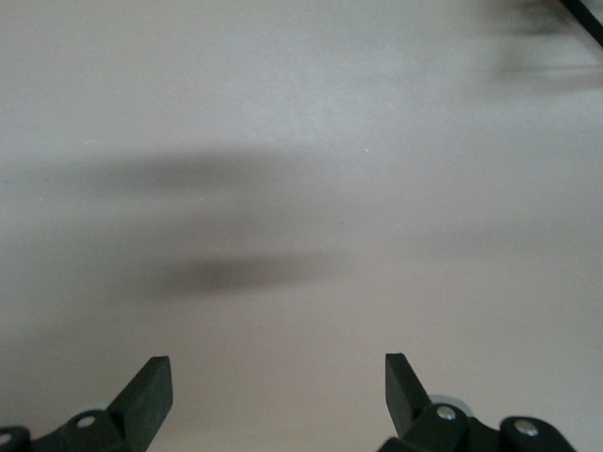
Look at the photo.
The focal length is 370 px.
<question>What is the depth value of the spot at pixel [24, 26]? I need it in cm. Digits only.</question>
<answer>27.3</answer>
<question>What depth would a depth sensor at the camera report for the spot at pixel [479, 91]? I need it in cm. Digits only.</question>
<answer>32.6</answer>
<question>Which one's nearer, the spot at pixel [475, 321] or the spot at pixel [139, 287]?</question>
<answer>spot at pixel [139, 287]</answer>
<question>Estimate, in the real 3D scene, the distance from the spot at pixel [479, 91] to the spot at pixel [24, 26]. I need it in cm. Digits only.</question>
<answer>37.4</answer>
<question>How far is the spot at pixel [337, 365] from me, looking through this camera? I need it in cm. Digits only.</question>
<answer>37.8</answer>
